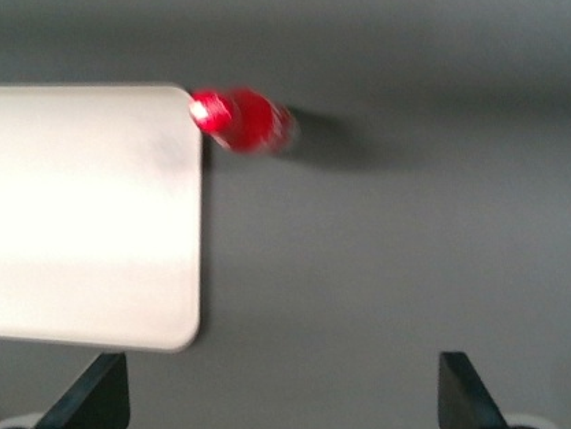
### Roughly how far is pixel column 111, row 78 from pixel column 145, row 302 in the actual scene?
around 235mm

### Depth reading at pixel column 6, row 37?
around 563mm

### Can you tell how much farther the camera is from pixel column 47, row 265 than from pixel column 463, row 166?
around 83mm

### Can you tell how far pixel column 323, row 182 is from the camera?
around 520mm

